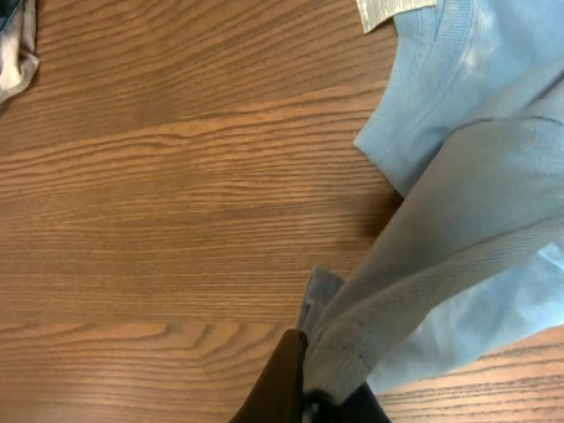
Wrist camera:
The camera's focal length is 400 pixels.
From this vantage point, how far off is the spot at pixel (x=554, y=272) in cm? Format: JSON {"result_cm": 22.5}
The spot at pixel (x=170, y=75) — depth in cm? Format: JSON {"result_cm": 30.7}
What's the depth to the spot at pixel (x=78, y=349) in cm? Format: JSON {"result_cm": 39.1}
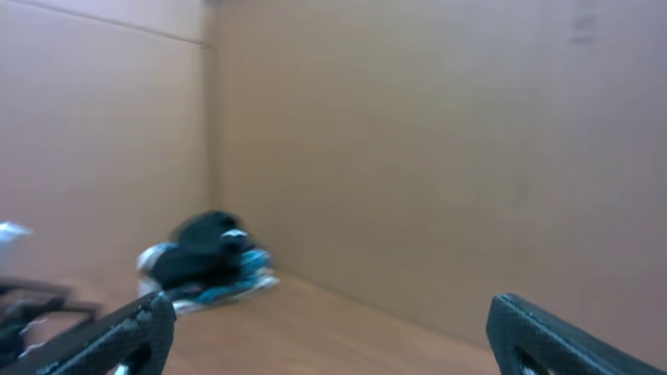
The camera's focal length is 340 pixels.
From this vantage point, how far off is the spot at pixel (x=501, y=185) in cm? Format: JSON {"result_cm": 57.7}
The spot at pixel (x=199, y=185) — depth in cm? Format: JSON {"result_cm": 109.3}
What's the depth to the spot at pixel (x=191, y=45) in cm? Format: JSON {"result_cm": 100.5}
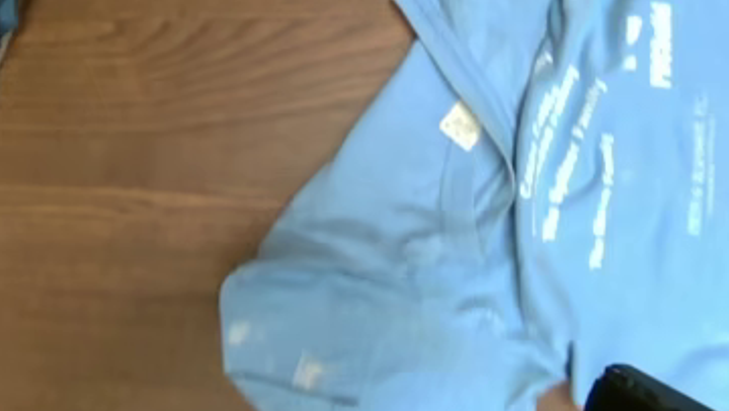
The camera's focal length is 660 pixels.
From this vantage point, how far off is the spot at pixel (x=406, y=181) in cm? Format: JSON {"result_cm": 45.6}
The spot at pixel (x=167, y=237) — depth in cm? Format: JSON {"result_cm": 45.0}
What's the depth to the spot at pixel (x=217, y=197) in cm? Format: JSON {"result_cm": 45.2}
